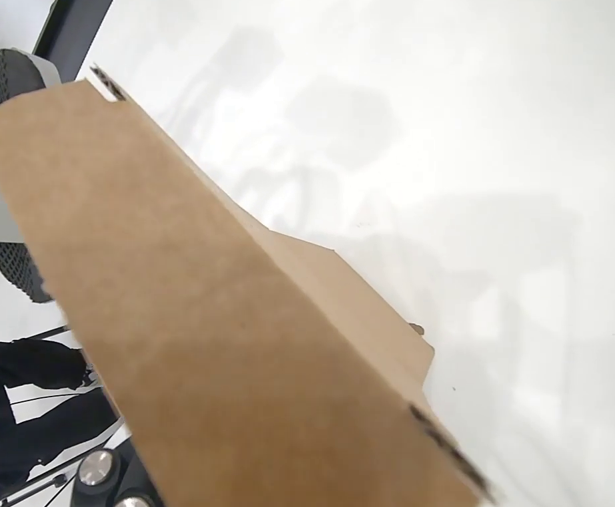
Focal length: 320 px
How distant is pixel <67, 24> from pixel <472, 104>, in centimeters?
96.5 centimeters.
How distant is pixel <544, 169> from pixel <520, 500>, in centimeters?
16.8 centimeters.
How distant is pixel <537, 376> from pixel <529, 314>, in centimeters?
3.1 centimeters.
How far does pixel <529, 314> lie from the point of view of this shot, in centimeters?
17.0 centimeters.
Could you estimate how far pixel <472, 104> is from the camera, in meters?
0.188 meters.
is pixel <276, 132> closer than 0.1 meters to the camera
Nope.
